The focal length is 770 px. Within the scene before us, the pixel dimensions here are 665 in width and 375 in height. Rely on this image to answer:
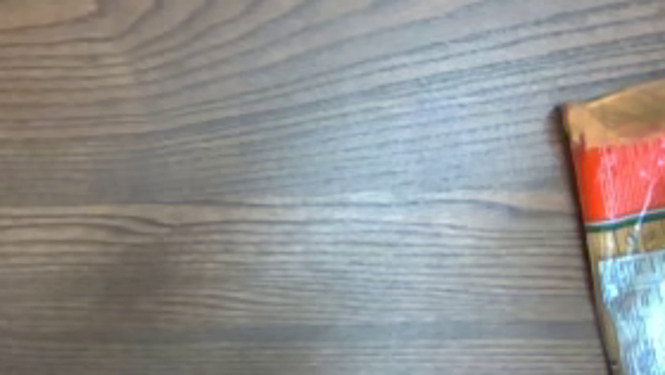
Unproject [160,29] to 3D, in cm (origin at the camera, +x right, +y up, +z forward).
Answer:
(-10.1, 9.2, 44.3)

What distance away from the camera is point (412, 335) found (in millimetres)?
439

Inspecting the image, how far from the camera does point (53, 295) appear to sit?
16.82 inches

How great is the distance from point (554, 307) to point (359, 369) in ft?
0.372

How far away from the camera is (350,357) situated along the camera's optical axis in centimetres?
43.5

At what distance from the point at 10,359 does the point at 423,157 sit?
10.34 inches

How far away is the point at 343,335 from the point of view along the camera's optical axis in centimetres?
43.6

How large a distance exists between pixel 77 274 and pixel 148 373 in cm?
7.0

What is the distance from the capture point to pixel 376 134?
446mm

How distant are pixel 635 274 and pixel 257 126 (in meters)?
0.219

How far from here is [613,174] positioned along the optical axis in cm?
43.0

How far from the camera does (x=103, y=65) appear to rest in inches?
17.28

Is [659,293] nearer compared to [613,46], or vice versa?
[659,293]

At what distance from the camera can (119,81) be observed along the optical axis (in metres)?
0.439

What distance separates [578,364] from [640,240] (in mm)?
76

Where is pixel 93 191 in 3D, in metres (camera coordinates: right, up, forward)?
(-0.138, -0.002, 0.433)

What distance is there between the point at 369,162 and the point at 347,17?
8.5 centimetres

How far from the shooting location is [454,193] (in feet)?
1.463

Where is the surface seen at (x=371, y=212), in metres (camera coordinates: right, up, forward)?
(0.021, -0.014, 0.442)
